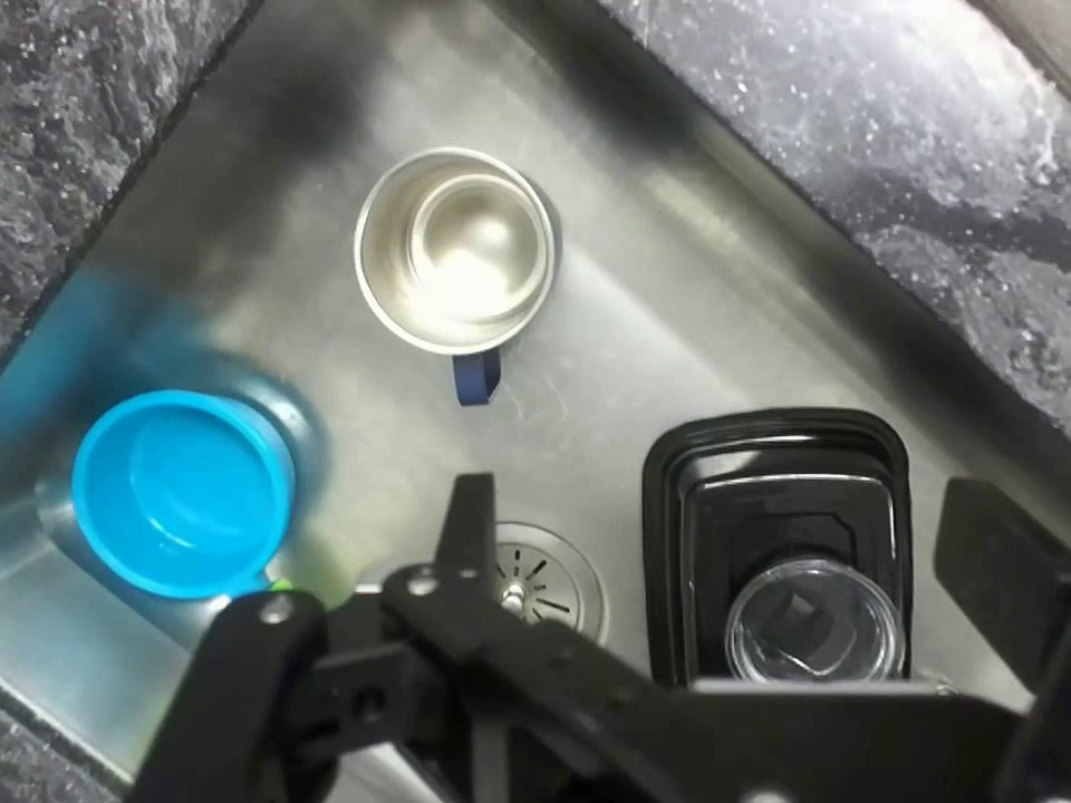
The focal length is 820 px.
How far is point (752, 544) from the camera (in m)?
0.437
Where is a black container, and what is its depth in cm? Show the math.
Location: (777, 483)
Opposite edges: (644, 552), (909, 537)
Apparent size = sqrt((909 - 644)^2 + (552 - 537)^2) = 265 px
True size: about 14.4 cm
Depth = focal length * true size / apparent size = 820 * 14.4 / 265 = 44.6 cm
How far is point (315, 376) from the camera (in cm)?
48.1
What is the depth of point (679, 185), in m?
0.442
